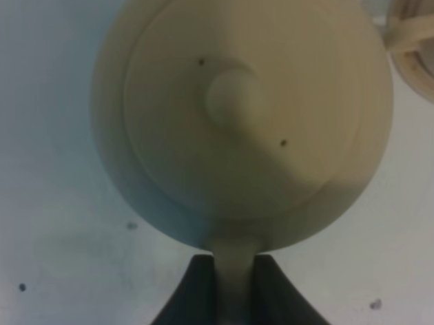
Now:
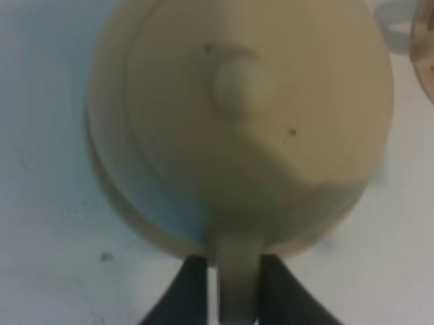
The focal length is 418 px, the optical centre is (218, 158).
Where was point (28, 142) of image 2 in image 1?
[64, 129]
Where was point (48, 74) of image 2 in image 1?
[79, 70]
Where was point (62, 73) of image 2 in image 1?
[91, 69]
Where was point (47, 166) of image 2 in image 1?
[81, 149]
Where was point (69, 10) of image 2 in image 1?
[95, 16]
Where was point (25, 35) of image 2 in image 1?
[59, 38]
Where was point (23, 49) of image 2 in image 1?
[57, 50]
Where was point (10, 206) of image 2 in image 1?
[50, 184]
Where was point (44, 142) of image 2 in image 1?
[77, 128]
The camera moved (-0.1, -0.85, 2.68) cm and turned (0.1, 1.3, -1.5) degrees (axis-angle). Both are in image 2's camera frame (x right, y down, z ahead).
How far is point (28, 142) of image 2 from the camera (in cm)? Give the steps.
Match in image 1: (64, 129)
Lens distortion: small
With the camera's turn undone = (64, 129) rotated by (-0.1, -1.3, 1.5) degrees = (54, 125)
Disparity in x = 54 - 28 = 26 px
Pixels from centre = 54 - 218 = -164 px
Depth = (focal length * move right - pixels from centre * move ahead) / disparity = (418 * (-0.1) - (-164) * 2.68) / 26 = (-41.8 - (-439.52)) / 26 = 397.72 / 26 = 15.3 cm
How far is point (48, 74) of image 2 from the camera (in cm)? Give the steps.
Match in image 1: (79, 70)
Lens distortion: small
With the camera's turn undone = (79, 70) rotated by (-0.1, -1.3, 1.5) degrees = (71, 66)
Disparity in x = 71 - 48 = 23 px
Pixels from centre = 71 - 218 = -147 px
Depth = (focal length * move right - pixels from centre * move ahead) / disparity = (418 * (-0.1) - (-147) * 2.68) / 23 = (-41.8 - (-393.96)) / 23 = 352.16 / 23 = 15.3 cm
